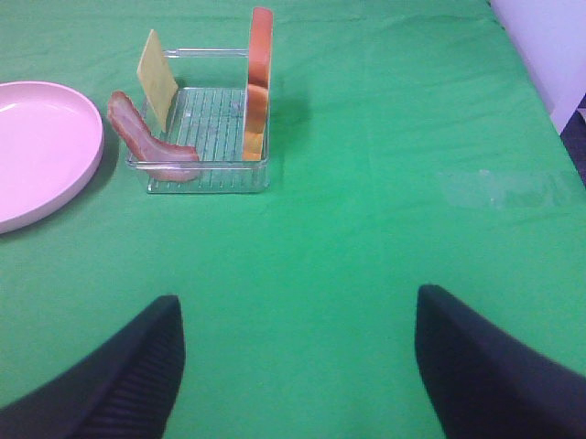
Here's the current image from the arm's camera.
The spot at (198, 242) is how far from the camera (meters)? 0.427 m
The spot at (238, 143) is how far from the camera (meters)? 0.513 m
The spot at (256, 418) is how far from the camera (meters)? 0.331 m
